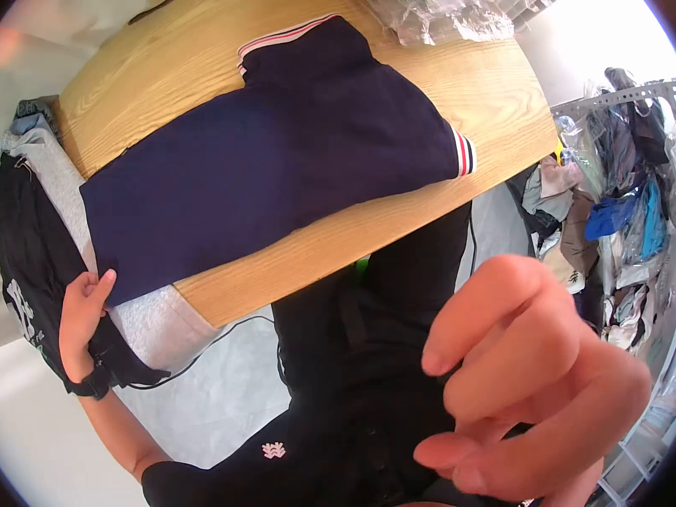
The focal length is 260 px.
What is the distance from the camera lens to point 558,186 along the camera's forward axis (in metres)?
0.804

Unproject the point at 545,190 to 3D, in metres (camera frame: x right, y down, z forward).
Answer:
(0.908, -0.264, 0.833)

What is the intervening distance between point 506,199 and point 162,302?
1.365 meters

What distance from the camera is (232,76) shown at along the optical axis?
251 millimetres

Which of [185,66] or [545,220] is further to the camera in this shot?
[545,220]

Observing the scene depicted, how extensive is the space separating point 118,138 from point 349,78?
0.346 meters

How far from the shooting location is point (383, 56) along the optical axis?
0.262 meters

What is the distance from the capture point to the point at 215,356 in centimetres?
112.5

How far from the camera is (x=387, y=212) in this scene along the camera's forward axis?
30.0cm

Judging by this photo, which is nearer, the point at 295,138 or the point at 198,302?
the point at 295,138

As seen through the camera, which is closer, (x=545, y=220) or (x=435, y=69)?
(x=435, y=69)

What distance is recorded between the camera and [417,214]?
30.4 cm

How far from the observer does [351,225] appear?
0.299 metres

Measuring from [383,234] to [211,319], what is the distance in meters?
0.247

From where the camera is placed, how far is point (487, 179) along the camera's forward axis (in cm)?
30.0

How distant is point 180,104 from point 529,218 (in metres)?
1.296

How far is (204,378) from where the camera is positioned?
116.5 centimetres

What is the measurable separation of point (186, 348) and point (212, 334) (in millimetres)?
53

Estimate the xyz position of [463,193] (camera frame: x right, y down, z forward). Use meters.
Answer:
(0.164, -0.077, 0.303)

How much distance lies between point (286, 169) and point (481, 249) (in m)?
1.071

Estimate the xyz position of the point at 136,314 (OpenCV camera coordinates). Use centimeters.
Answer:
(-29.1, 9.2, 28.4)
